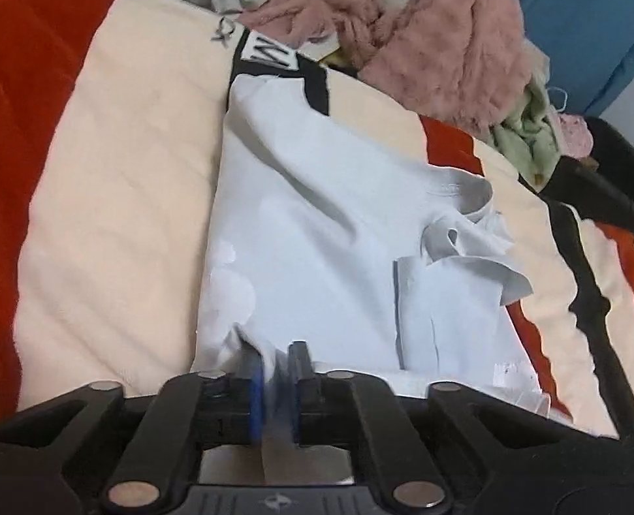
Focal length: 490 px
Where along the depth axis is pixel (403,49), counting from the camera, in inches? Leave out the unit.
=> 35.8
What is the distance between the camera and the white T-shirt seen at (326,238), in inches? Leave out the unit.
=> 9.8
